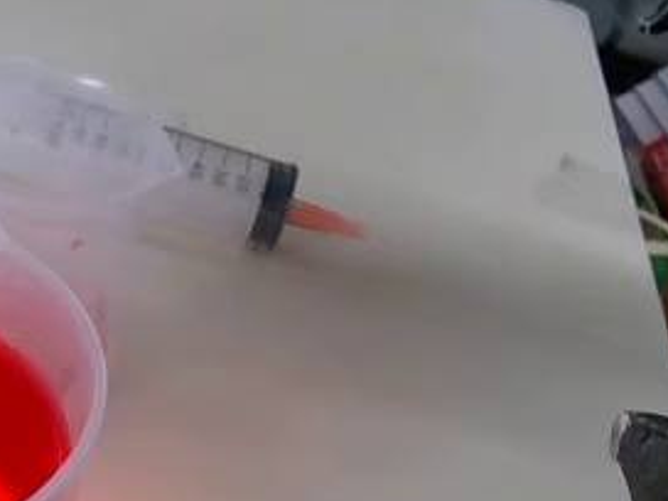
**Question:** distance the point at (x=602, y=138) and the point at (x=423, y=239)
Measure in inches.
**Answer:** approx 8.0 inches

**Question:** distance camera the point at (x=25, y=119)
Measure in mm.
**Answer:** Looks like 300 millimeters.

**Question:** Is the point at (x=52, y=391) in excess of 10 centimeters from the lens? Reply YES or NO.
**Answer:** YES

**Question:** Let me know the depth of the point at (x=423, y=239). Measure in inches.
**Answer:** About 17.3 inches from the camera.

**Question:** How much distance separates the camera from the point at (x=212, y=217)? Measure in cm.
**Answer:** Approximately 37.8 centimeters.

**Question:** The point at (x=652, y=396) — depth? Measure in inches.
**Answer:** That's 16.1 inches.

